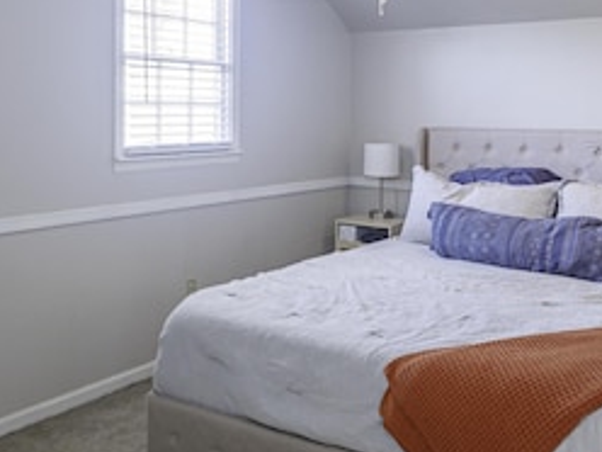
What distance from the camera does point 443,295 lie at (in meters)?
3.15

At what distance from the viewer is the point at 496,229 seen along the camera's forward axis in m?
3.68

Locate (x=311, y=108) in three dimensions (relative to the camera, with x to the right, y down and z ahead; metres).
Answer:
(0.09, -0.87, 5.17)

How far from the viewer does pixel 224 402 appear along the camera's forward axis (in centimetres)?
292

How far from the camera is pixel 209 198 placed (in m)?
4.50

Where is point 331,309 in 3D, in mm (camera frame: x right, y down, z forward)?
(134, 321, 2948)

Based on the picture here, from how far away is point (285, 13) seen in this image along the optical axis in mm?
4834

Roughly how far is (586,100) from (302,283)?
2.35 meters

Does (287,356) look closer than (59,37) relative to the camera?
Yes

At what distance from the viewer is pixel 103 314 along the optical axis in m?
4.02

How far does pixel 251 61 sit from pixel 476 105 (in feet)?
5.25

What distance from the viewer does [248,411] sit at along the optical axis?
2835 millimetres

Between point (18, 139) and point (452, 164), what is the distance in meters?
2.78

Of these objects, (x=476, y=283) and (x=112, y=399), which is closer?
(x=476, y=283)

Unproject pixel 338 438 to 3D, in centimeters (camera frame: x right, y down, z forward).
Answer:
(14, 70, 256)

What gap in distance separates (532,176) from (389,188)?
1.30 m

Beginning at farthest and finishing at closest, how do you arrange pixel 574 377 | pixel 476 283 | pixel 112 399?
1. pixel 112 399
2. pixel 476 283
3. pixel 574 377

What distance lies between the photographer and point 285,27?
4850 mm

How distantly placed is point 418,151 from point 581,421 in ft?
10.6

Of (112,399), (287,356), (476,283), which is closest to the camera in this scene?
(287,356)

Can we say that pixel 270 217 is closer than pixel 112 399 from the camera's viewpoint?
No

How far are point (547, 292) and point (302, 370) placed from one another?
121 cm

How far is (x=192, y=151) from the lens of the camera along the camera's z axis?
4354 millimetres
